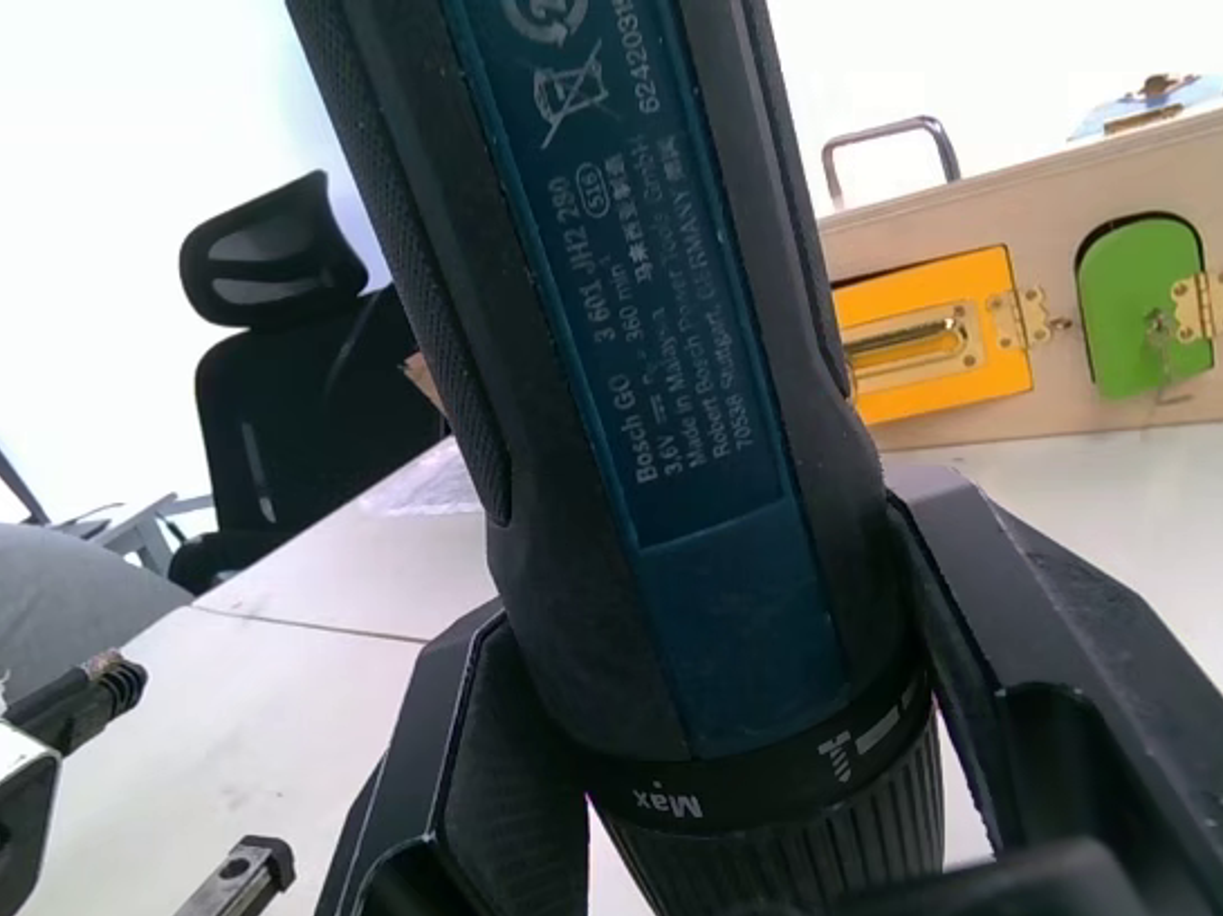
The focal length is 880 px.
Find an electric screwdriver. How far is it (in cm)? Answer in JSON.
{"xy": [580, 173], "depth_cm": 5.8}
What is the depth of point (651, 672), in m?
0.069
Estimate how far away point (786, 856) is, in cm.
7.6
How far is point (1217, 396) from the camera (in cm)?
37.1
